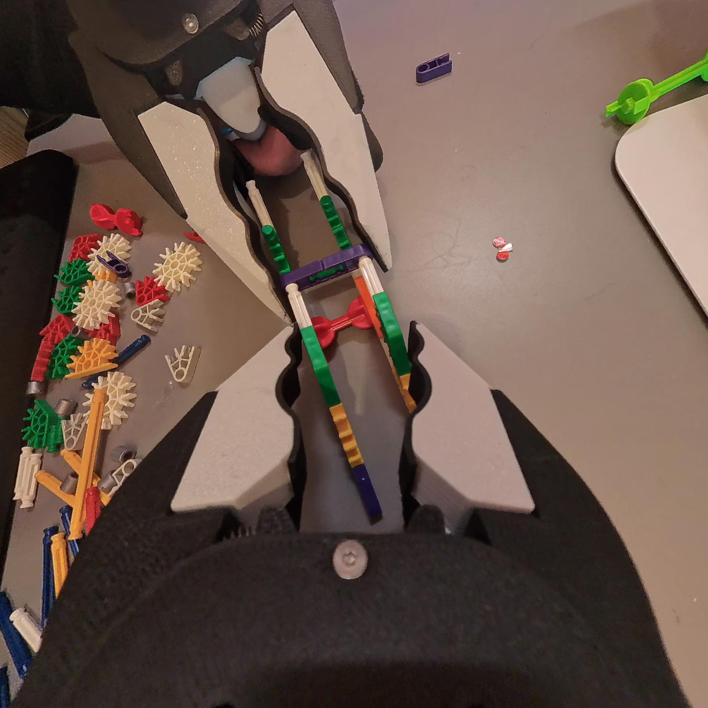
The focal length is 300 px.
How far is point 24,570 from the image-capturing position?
0.598 ft

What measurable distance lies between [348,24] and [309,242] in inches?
8.13

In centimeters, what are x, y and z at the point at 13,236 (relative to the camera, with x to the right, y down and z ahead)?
(-28.4, -9.8, 24.7)

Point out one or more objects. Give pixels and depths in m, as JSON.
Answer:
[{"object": "purple clip", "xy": [433, 67], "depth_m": 0.207}, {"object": "red connector", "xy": [339, 325], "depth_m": 0.164}]

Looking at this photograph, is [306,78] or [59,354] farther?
[59,354]

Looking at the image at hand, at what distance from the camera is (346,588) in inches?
1.81

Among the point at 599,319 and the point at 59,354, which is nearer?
the point at 599,319

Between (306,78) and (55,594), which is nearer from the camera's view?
(306,78)

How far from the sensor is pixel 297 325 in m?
0.14

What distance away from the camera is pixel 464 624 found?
43 millimetres

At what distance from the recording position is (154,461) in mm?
69

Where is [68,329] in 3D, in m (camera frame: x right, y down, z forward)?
(-0.215, -0.018, 0.223)

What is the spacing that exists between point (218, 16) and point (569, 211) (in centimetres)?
18.0

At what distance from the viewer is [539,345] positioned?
0.15 m

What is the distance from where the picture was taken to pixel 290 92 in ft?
0.39

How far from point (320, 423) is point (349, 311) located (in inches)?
2.48

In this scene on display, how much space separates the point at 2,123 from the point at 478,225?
2.450ft

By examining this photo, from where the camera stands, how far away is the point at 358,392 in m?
0.16
